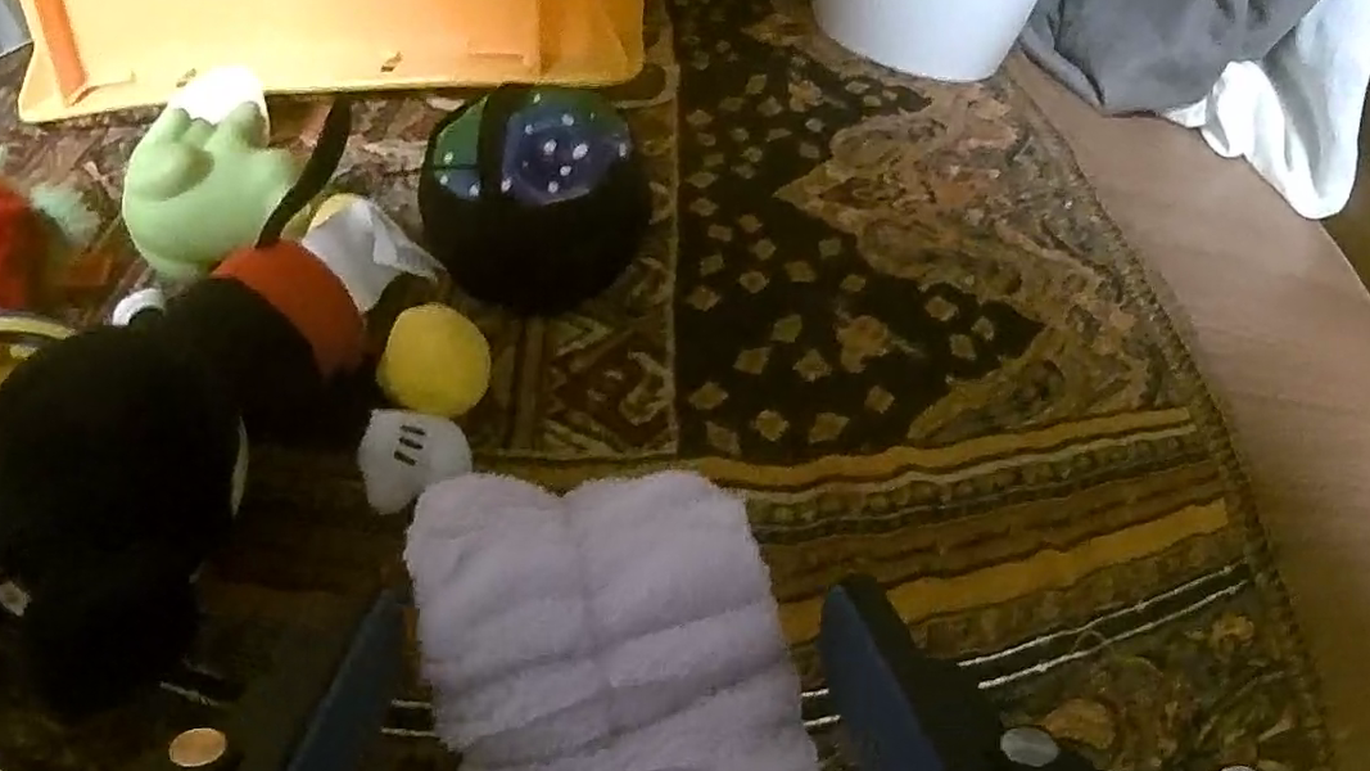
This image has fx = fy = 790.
Prompt: With an aperture of 3 cm, is the gripper too narrow for the dark ball?
Response: yes

Prompt: The dark ball stays put; to reach it, must the folded lavender towel @ x=611, y=691 move farther from the camera or closer to it?
Response: farther

Prompt: Considering only the vertical axis of the image, is the folded lavender towel @ x=611, y=691 down or up from the dark ball?
Response: down

